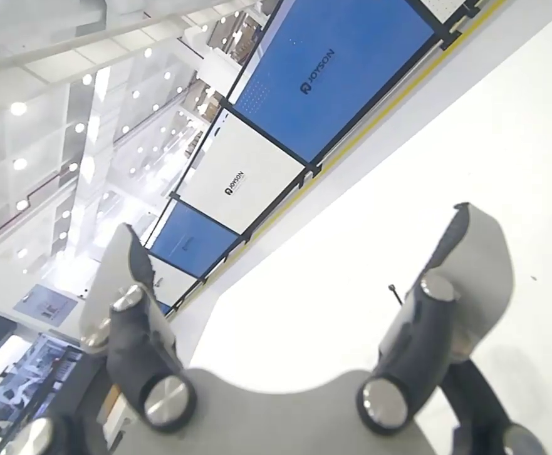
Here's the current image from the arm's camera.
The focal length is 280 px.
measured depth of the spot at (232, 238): 3.21 metres
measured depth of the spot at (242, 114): 2.12 metres
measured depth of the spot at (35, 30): 3.46 metres
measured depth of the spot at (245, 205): 2.83 metres
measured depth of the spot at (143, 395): 0.07 metres
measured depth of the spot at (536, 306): 0.18 metres
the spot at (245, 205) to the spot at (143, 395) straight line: 2.79 metres
